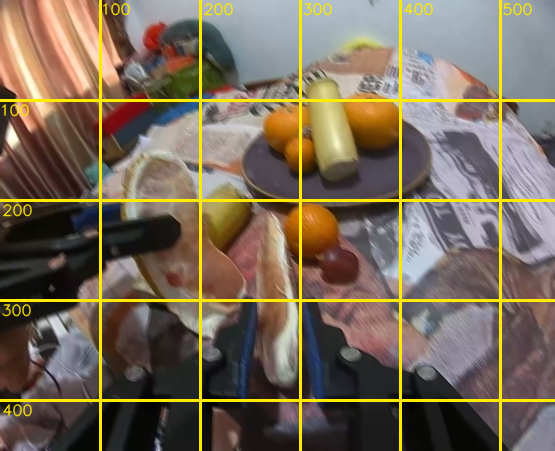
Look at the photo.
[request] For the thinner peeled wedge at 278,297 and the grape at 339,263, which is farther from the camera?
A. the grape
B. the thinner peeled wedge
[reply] A. the grape
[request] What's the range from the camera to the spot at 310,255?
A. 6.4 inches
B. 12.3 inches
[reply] A. 6.4 inches
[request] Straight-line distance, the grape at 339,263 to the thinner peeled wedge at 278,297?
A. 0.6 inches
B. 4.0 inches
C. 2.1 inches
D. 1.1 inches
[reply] C. 2.1 inches
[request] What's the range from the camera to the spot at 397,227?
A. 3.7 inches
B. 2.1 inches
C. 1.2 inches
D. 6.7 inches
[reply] D. 6.7 inches
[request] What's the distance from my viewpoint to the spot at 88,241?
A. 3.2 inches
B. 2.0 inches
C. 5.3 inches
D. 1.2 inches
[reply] A. 3.2 inches
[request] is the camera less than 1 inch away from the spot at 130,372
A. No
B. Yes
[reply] A. No
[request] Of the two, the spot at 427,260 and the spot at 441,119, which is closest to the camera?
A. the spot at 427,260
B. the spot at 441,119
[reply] A. the spot at 427,260
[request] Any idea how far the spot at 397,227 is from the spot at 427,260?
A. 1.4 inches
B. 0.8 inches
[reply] A. 1.4 inches
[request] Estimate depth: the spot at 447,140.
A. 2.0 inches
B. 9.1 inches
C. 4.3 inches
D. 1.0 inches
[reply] B. 9.1 inches
